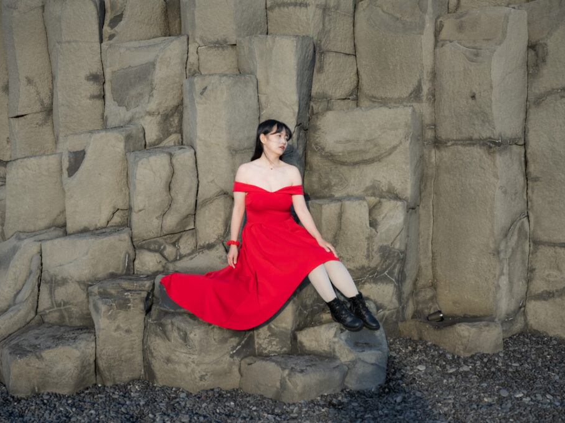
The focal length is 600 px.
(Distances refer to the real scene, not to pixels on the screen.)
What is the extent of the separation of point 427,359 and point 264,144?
2.25 meters

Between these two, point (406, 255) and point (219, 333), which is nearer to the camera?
point (219, 333)

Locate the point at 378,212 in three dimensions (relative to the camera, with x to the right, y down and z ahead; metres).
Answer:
(0.83, 0.01, 5.18)

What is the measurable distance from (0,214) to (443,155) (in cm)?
407

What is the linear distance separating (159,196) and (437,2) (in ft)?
9.71

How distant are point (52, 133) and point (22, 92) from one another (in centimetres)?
50

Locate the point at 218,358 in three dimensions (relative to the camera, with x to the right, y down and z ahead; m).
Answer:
(-0.47, 1.07, 4.35)

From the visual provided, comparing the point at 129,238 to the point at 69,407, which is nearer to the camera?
the point at 69,407

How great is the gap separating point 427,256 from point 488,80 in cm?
170

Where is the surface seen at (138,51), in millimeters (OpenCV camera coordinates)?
(-1339, -1490, 5570)

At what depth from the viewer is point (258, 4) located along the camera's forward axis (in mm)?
5491

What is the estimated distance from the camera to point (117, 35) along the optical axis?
5.79 metres

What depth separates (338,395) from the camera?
4215 mm

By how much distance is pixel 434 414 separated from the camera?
4.01 metres

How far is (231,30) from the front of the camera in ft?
17.6

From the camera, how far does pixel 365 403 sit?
415 centimetres

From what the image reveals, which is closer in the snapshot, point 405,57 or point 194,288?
point 194,288

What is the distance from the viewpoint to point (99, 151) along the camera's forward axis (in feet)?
16.6

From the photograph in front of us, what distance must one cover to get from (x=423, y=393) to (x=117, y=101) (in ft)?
12.3

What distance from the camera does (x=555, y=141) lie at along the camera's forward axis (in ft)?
16.6

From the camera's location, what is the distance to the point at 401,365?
4.79 m
